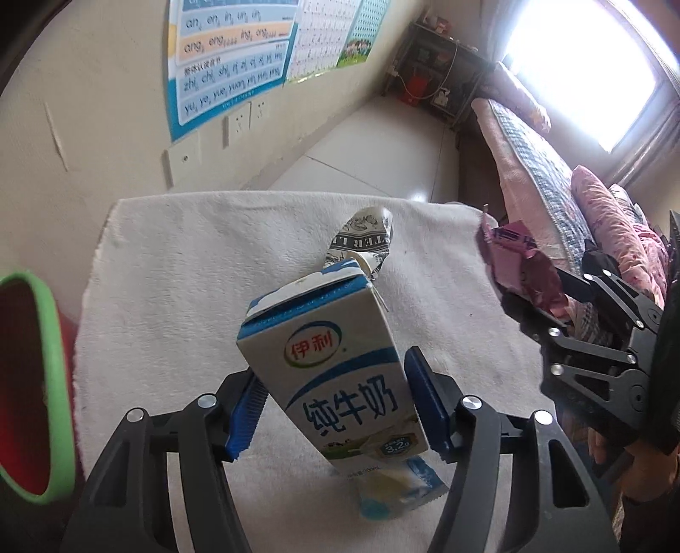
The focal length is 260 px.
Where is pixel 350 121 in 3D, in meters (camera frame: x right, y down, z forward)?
(0.059, -0.931, 1.263)

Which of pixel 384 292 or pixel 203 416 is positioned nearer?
pixel 203 416

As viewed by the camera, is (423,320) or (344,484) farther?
(423,320)

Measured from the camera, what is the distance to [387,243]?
0.713 ft

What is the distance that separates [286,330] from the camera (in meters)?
0.081

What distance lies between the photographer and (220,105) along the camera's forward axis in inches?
15.59

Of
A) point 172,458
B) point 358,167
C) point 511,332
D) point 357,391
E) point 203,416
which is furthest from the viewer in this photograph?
point 358,167

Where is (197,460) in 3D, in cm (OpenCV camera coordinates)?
(-3.7, 4.5, 4.9)

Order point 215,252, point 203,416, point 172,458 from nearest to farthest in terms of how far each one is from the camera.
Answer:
point 203,416 → point 172,458 → point 215,252

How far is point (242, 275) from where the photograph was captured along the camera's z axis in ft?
0.706

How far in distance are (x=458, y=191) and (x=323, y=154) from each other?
2.178 ft

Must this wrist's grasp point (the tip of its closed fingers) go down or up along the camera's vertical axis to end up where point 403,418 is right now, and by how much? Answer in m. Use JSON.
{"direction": "down", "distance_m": 0.021}

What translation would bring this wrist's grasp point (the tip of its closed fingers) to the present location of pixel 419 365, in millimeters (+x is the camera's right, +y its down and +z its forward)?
(32, -3, -33)

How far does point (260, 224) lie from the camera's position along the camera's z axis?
242mm

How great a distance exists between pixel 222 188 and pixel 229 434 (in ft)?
2.208

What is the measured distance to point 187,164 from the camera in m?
0.416

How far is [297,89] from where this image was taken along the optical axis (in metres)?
0.629

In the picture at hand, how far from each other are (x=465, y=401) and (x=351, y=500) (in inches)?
6.09

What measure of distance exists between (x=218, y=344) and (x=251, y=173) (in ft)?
2.214

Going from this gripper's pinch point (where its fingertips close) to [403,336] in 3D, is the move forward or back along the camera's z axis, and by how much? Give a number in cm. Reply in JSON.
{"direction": "forward", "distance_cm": 10.2}

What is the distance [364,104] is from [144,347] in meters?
1.839

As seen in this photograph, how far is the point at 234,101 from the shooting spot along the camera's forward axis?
1.404 feet

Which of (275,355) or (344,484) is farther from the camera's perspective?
(344,484)

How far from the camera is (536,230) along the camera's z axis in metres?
0.463

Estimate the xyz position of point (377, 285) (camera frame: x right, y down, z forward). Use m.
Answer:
(0.035, -0.001, 0.249)

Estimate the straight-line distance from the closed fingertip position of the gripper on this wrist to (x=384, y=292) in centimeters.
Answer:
12.8

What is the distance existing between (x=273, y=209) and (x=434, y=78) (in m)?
2.162
